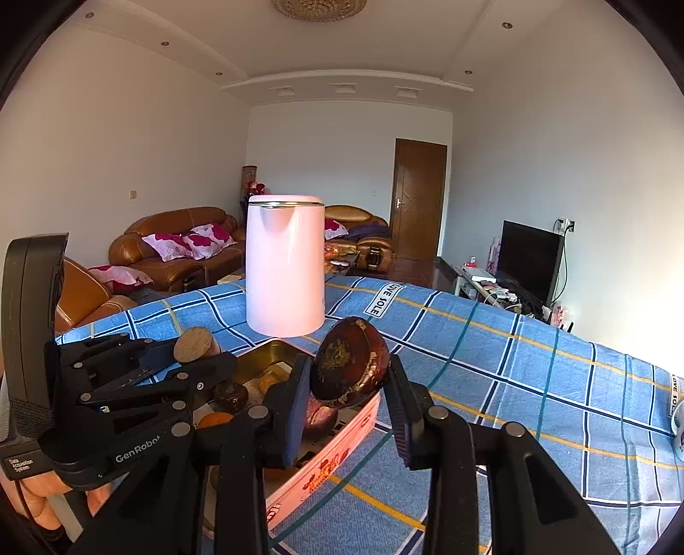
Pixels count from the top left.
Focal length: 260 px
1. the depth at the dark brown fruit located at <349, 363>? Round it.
Estimated at 4 in.
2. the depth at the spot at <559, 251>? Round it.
Estimated at 44 in.
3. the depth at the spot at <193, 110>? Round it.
Estimated at 95 in.
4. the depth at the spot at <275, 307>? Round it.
Estimated at 15 in.
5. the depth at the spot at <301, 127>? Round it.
Estimated at 146 in.
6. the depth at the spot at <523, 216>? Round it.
Estimated at 69 in.
